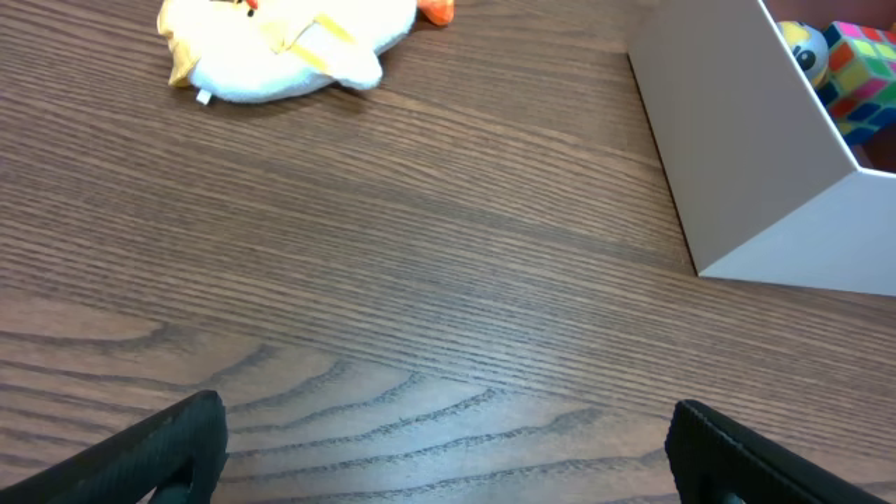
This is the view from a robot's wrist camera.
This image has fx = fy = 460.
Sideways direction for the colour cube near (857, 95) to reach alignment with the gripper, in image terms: left.
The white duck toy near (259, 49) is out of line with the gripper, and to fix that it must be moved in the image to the right.
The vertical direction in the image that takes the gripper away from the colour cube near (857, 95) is down.
